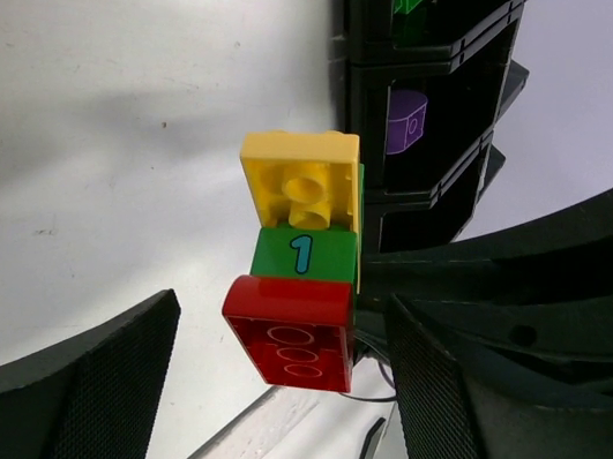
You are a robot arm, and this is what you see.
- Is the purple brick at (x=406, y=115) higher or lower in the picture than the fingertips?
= higher
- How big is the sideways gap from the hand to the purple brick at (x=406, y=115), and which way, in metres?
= right 0.092
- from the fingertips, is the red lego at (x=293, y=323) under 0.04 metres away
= yes
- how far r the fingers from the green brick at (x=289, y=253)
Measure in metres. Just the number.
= 0.019
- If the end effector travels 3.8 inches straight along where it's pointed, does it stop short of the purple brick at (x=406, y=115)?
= yes
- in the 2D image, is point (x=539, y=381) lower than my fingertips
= yes
